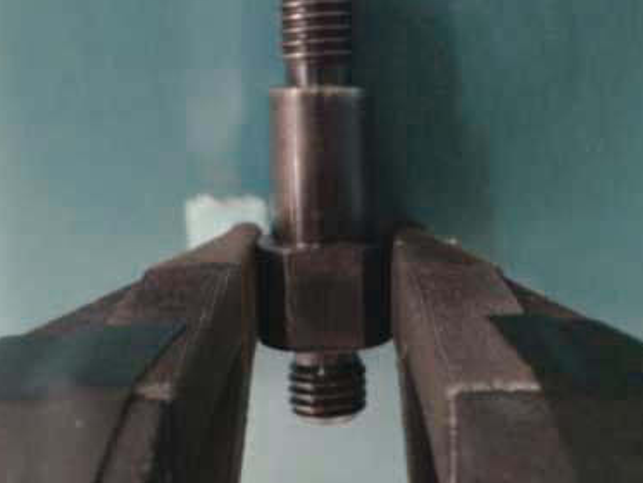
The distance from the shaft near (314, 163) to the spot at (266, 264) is 0.016 metres.
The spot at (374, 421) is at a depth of 0.185 metres.
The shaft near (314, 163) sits 0.155 metres from the camera.
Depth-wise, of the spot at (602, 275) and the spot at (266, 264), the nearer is the spot at (266, 264).
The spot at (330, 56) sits 0.157 metres from the camera.
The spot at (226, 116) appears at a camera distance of 0.172 metres.
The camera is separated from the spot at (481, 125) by 0.172 metres.
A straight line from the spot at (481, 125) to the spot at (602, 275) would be 0.032 metres long.
